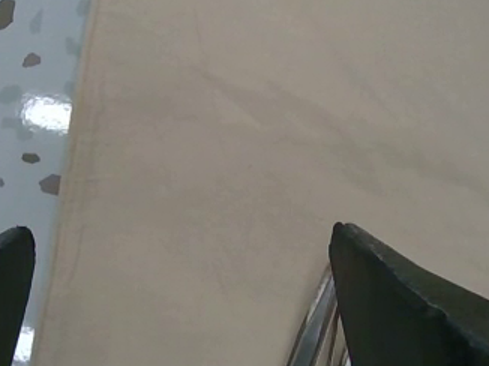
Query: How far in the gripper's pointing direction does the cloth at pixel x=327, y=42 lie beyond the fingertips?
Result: Something like 0.194 m.
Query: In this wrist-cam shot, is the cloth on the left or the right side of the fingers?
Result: Looks like right.
